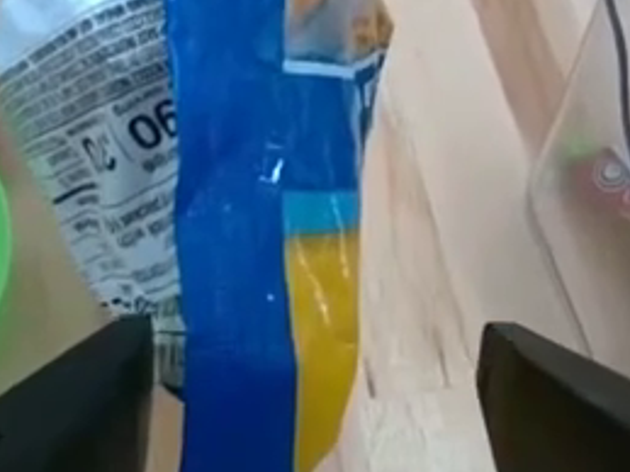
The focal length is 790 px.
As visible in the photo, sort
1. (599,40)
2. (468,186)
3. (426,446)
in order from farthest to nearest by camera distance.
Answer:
(468,186), (426,446), (599,40)

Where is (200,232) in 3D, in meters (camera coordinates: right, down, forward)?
(-0.014, 0.000, 0.097)

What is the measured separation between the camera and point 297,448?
0.102m

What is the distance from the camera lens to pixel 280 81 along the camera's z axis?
0.100 m

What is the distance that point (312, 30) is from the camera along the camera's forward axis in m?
0.102

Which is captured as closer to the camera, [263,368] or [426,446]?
[263,368]

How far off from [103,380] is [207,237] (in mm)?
23

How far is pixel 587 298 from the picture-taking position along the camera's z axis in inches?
11.68

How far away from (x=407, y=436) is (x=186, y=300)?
19.0 cm

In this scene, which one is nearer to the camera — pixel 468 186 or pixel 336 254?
pixel 336 254

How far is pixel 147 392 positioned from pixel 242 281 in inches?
0.72

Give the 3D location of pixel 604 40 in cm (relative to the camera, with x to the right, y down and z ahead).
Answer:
(8.0, -5.5, 22.6)

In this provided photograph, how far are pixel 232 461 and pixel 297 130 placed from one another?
0.140 ft

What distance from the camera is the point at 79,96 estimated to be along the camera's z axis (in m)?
0.109

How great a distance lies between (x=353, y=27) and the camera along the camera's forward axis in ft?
0.358

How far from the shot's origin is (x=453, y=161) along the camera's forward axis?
1.047 feet

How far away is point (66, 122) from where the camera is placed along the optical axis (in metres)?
0.111

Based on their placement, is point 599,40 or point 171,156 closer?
point 171,156

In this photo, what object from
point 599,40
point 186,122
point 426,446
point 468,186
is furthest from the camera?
point 468,186

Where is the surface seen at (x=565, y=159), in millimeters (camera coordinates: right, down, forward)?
(96, -30, 316)

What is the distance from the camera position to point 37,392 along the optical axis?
77 millimetres

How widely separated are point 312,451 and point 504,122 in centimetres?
25.0

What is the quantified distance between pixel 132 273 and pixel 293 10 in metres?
0.044
